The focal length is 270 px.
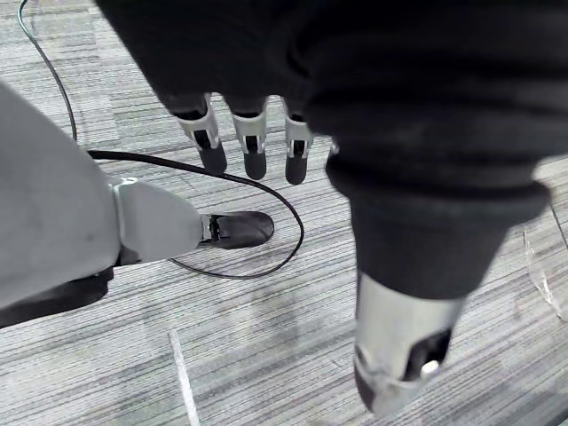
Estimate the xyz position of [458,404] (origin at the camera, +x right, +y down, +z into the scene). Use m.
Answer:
(0.340, 0.370, 0.549)

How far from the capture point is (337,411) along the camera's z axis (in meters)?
0.492

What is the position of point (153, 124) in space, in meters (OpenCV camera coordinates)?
(-0.261, -0.184, 0.512)

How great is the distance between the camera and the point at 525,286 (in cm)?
64.0

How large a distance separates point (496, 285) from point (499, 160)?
2.386 feet

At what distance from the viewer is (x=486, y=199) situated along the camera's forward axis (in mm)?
43

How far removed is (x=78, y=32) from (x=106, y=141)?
0.220m

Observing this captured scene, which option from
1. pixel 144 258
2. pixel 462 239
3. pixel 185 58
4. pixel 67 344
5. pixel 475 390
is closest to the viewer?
pixel 462 239

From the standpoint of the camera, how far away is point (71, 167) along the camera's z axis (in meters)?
0.124

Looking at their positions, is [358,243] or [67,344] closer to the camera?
[358,243]

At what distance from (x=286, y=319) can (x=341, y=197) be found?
0.878ft

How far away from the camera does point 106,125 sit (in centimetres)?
49.0

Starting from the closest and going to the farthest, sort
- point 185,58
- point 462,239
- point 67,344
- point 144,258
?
1. point 462,239
2. point 185,58
3. point 144,258
4. point 67,344

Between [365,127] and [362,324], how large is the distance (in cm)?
4.8

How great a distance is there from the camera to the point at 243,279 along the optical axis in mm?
494

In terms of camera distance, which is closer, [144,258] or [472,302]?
[144,258]

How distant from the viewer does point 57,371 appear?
1.377ft

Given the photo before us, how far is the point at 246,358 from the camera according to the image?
0.472m

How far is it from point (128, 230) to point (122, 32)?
0.540 feet

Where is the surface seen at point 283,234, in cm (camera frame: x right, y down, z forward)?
(-1.5, 2.5, 52.4)

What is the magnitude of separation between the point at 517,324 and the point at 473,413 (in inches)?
8.76

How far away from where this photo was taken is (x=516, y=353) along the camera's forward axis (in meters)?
0.603

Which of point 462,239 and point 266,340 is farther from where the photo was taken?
point 266,340
